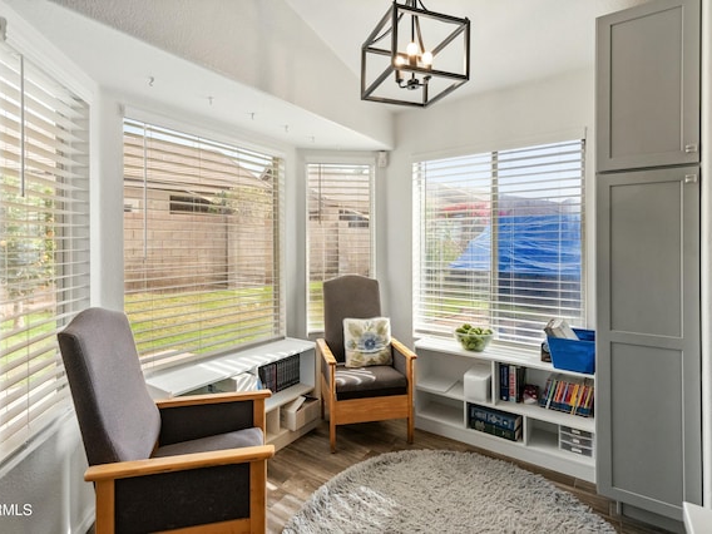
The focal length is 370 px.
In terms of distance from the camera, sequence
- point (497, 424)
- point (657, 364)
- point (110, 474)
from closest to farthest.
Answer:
point (110, 474) → point (657, 364) → point (497, 424)

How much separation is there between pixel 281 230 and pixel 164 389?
1.55m

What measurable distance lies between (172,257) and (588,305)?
2.82m

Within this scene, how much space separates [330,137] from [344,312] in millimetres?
1431

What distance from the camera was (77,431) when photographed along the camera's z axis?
1.77m

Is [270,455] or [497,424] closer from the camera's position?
[270,455]

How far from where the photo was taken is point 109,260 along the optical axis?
2020 mm

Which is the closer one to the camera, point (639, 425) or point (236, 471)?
point (236, 471)

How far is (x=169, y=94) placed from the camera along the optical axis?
208 centimetres

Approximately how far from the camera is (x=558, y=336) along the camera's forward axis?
2414 millimetres

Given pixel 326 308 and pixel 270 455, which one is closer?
pixel 270 455

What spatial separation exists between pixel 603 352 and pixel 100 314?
239 cm

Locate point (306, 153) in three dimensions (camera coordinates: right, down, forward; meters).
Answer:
(-0.44, -1.01, 3.28)

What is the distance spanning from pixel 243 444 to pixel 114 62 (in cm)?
187

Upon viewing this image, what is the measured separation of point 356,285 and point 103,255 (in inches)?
72.5

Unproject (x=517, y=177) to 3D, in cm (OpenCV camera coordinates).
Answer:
(122, -68, 286)

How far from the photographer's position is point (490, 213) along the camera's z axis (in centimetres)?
300

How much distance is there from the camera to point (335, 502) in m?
2.07

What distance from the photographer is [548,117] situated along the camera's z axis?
106 inches

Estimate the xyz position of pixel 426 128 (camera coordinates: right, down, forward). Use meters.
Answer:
(0.61, -1.20, 3.24)

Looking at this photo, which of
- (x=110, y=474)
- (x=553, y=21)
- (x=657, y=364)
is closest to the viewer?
(x=110, y=474)

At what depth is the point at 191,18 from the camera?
1690 millimetres

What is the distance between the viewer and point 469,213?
3.09m
